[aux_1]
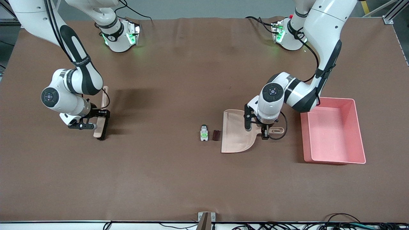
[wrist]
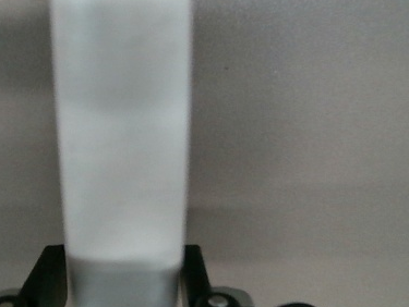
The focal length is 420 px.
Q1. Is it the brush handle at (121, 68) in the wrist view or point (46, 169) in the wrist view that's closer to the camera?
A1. brush handle at (121, 68) in the wrist view

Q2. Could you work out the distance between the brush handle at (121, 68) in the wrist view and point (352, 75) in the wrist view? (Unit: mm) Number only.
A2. 98

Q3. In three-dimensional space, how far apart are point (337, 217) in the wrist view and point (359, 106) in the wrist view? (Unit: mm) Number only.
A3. 49

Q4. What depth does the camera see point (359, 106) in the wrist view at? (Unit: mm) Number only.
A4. 171

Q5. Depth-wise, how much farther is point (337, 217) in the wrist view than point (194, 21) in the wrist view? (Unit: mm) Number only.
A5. 36

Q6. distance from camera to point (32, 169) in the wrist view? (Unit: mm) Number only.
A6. 169

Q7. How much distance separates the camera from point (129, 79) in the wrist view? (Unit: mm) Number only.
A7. 109

